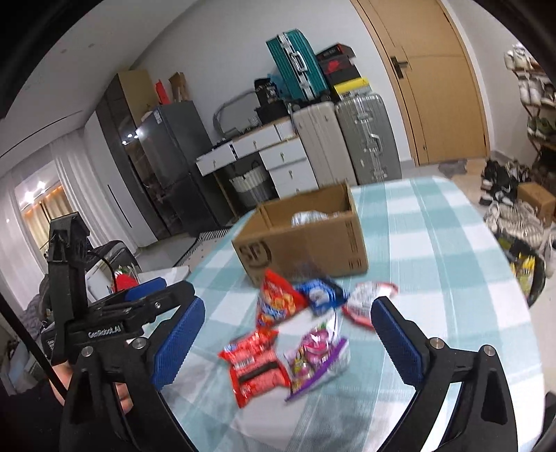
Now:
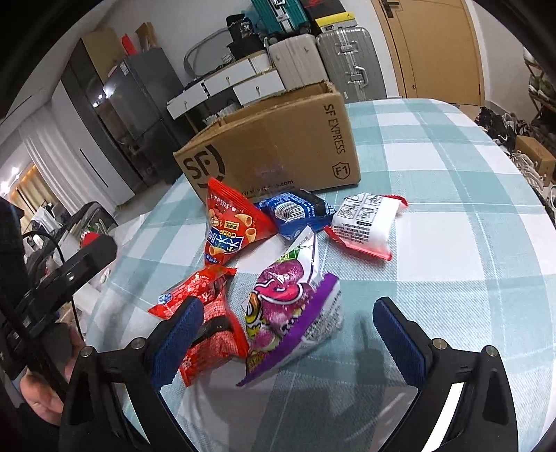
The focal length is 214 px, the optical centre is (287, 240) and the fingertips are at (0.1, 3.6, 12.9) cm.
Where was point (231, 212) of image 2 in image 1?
[279, 293]
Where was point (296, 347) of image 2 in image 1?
[323, 375]
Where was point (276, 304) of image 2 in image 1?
[313, 353]
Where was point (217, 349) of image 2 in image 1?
[270, 380]
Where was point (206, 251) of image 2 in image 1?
[259, 318]
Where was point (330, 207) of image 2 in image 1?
[346, 292]
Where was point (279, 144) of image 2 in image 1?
[312, 246]
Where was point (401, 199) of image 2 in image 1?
[394, 287]
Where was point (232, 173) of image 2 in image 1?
[277, 262]
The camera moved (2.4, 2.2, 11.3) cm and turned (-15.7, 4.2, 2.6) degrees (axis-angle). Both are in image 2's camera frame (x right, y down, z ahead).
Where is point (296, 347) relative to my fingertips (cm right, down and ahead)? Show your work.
Same point in image 1: (323, 375)
Lens distortion: too large to triangulate
Depth by eye ≈ 11.6 cm
Right of the camera ≈ 0.5 cm
Down from the camera ≈ 6.4 cm
From the fingertips = (right, down, depth) − fingertips = (0.5, 6.4, 11.6) − (0.1, 3.6, 12.9) = (0.4, 2.8, -1.3) cm
Between the fingers? no
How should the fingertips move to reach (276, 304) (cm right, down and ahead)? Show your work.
Same point in image 1: (313, 353)
Lens distortion: too large to triangulate
Depth by eye ≈ 12.7 cm
Right of the camera = (x − centre x) × depth ÷ focal length = (276 − 287) × 12.7 ÷ 214 = -0.7 cm
Down from the camera = (y − centre y) × depth ÷ focal length = (304 − 240) × 12.7 ÷ 214 = 3.8 cm
From the fingertips = (right, down, depth) − fingertips = (-0.7, 3.8, 12.7) − (0.1, 3.6, 12.9) = (-0.8, 0.2, -0.2) cm
Between the fingers? yes
